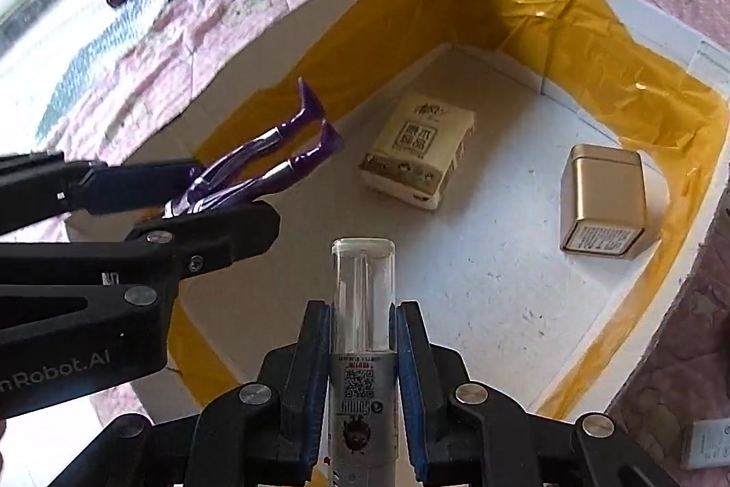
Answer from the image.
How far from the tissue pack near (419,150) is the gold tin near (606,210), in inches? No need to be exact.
Approx. 5 inches
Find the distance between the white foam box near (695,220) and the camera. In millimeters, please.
Approx. 121 millimeters
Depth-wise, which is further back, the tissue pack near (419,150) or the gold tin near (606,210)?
The tissue pack
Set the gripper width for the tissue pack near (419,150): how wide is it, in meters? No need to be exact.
Approx. 0.06 meters
